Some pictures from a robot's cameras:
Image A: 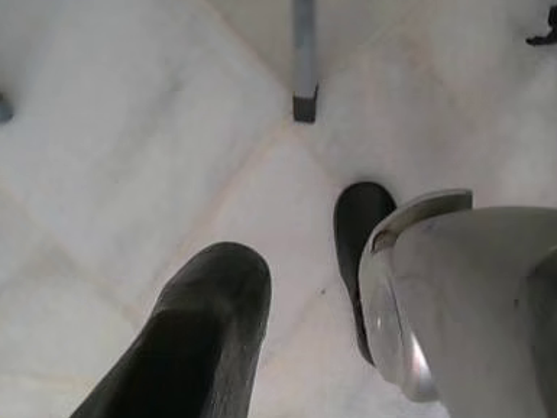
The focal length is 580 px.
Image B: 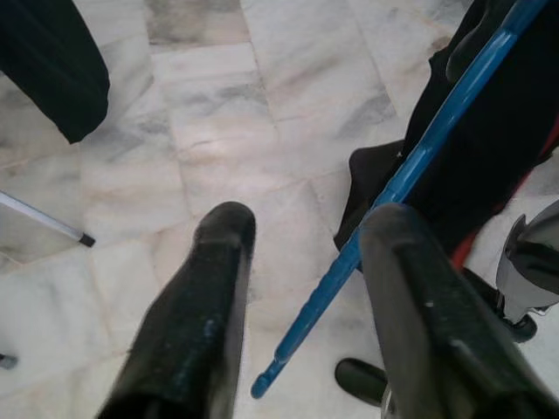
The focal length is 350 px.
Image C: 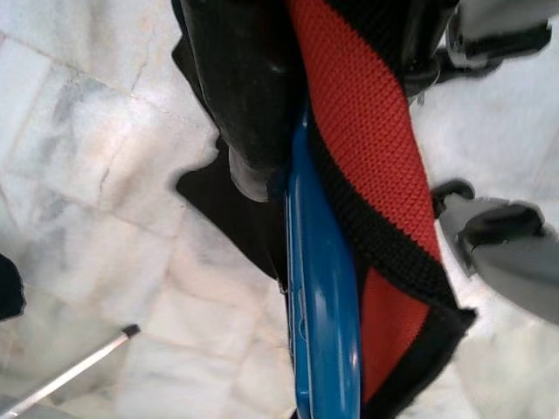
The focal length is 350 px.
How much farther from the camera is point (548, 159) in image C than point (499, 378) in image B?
63.3 cm

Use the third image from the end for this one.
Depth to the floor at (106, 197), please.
about 63.1 cm

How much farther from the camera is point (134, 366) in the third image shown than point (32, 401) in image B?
14.9 cm

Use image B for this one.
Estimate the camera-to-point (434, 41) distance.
about 104.1 cm

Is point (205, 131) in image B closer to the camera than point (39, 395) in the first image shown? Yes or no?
no

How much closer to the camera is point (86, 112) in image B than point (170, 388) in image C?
12.8 cm

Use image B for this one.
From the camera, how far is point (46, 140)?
about 102.6 cm

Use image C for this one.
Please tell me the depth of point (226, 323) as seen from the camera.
about 87.9 cm

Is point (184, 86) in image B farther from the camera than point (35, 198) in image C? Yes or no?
yes

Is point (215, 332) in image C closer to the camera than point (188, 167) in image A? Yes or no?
no

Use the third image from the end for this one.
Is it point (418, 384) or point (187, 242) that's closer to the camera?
point (418, 384)

